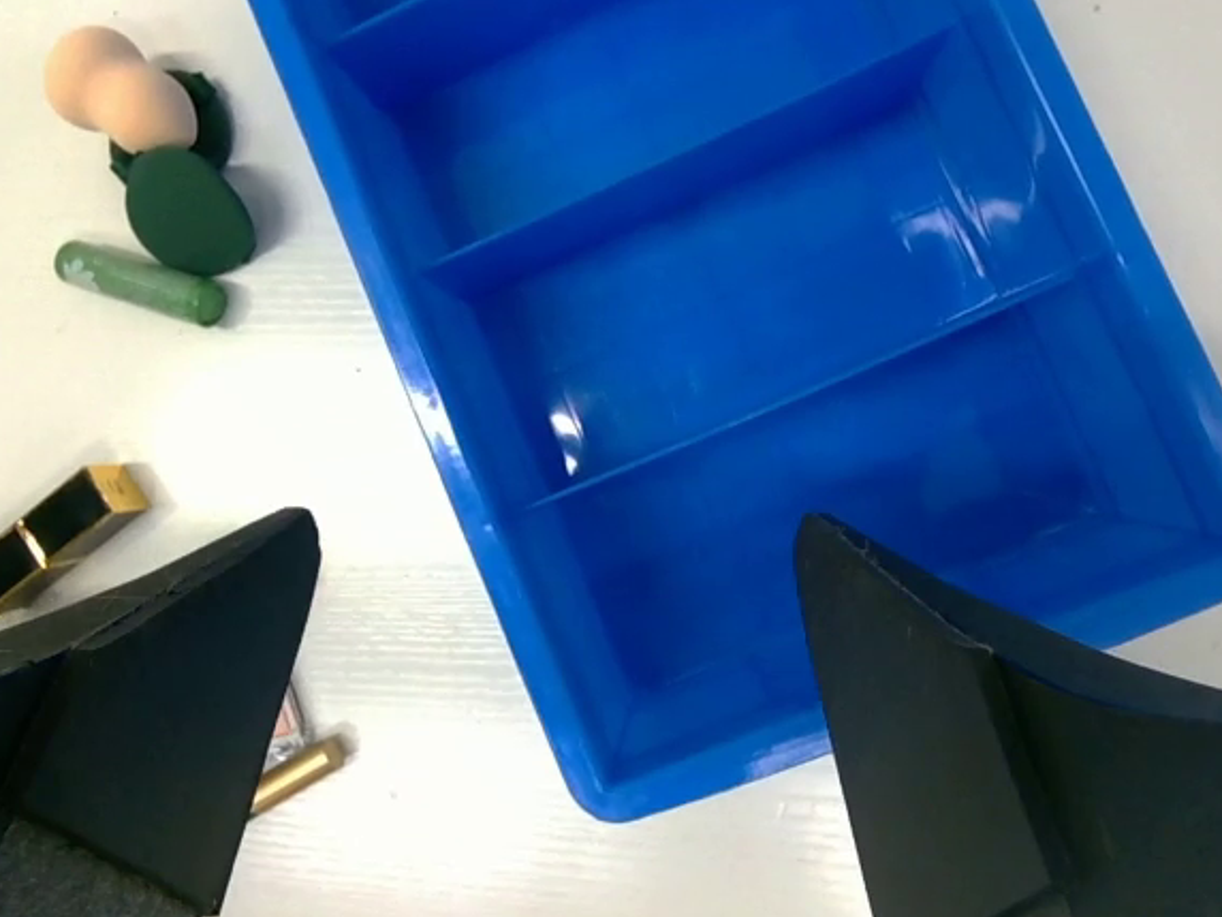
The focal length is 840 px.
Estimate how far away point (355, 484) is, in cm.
33.1
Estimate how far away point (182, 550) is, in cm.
34.1
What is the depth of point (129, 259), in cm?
33.2
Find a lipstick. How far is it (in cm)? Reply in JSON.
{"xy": [45, 539], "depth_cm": 32.7}
